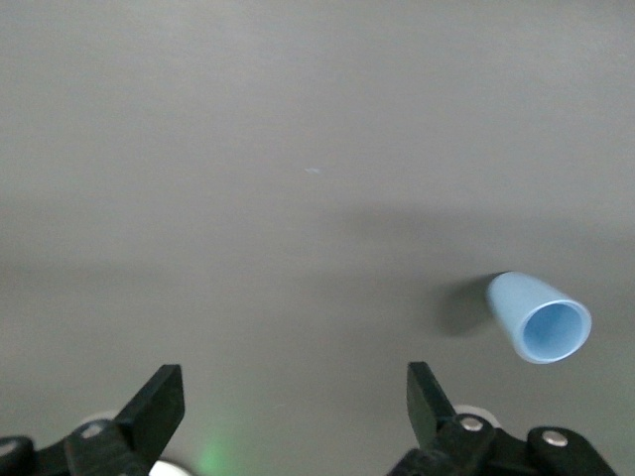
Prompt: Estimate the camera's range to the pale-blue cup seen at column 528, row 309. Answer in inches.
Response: Approximately 16.7 in.

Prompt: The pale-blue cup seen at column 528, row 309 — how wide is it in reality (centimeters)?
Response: Approximately 8.2 cm.

